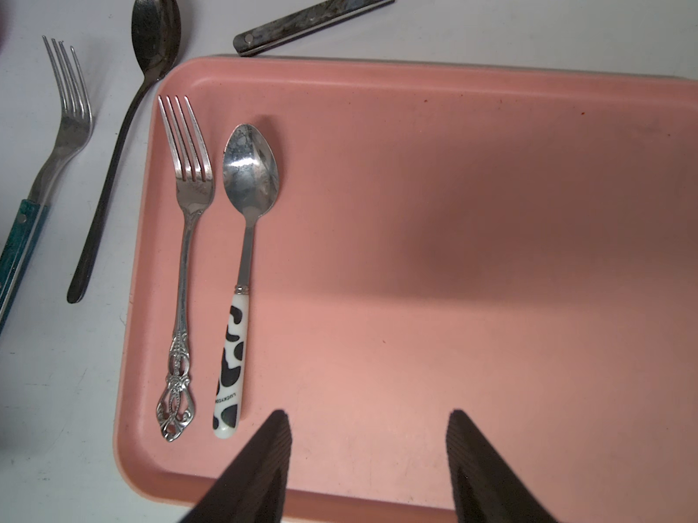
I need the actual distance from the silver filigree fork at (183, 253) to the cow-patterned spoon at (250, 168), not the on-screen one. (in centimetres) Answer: Looks like 7.2 cm.
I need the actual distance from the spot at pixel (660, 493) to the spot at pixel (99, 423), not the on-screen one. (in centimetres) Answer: Looks like 36.5 cm.
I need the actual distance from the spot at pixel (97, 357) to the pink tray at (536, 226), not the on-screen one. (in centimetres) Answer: Looks like 31.1 cm.
